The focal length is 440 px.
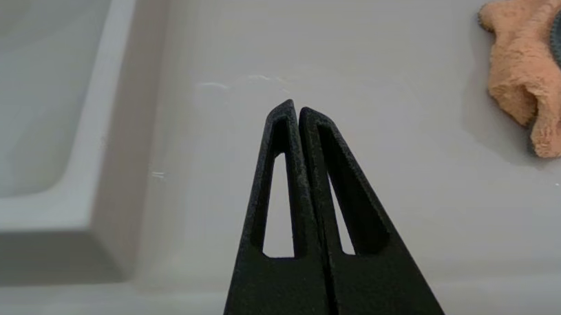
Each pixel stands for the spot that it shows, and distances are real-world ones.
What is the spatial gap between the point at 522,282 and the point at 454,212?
4.5 centimetres

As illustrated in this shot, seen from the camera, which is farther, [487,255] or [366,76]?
[366,76]

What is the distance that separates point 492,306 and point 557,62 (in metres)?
0.140

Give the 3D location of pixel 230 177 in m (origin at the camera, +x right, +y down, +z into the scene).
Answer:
(-0.029, 0.012, 0.253)

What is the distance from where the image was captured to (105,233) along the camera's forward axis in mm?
195

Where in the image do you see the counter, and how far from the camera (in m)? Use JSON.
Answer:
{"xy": [309, 11], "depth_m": 0.322}

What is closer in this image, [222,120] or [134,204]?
[134,204]

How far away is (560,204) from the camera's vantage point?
244 mm

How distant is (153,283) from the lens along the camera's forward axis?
0.224 metres

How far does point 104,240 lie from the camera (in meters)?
0.193

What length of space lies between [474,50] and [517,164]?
0.090 metres

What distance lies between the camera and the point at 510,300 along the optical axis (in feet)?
0.709

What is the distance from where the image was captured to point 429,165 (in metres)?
0.257

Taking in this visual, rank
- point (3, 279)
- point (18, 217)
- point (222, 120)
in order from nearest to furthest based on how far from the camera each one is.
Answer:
point (18, 217), point (3, 279), point (222, 120)

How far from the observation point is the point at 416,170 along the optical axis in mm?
255

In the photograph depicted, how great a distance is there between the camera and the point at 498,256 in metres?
0.229

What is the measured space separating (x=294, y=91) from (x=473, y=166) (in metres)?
0.116

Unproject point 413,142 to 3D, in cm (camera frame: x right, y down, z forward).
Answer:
(7.9, -0.9, 26.5)
